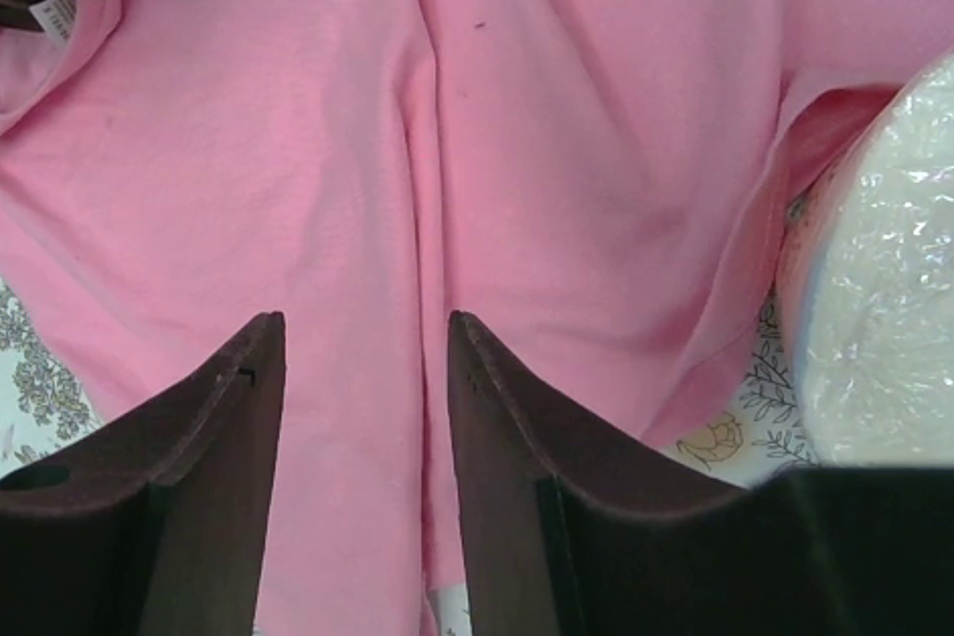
**Question:** Should someone who says the small white label seen at 57,15 appears left of the gripper in the wrist camera view be corrected?
a. yes b. no
**Answer:** b.

**Question:** Wedging a spacer between the small white label seen at 57,15 and the plastic-wrapped white roll seen at 900,264, should it be placed just left or right of the small white label seen at 57,15 in the image?
a. right b. left
**Answer:** a.

**Question:** If you stood beside the camera facing the same way as the lens, which side is the plastic-wrapped white roll seen at 900,264 on, left or right?
a. right b. left
**Answer:** a.

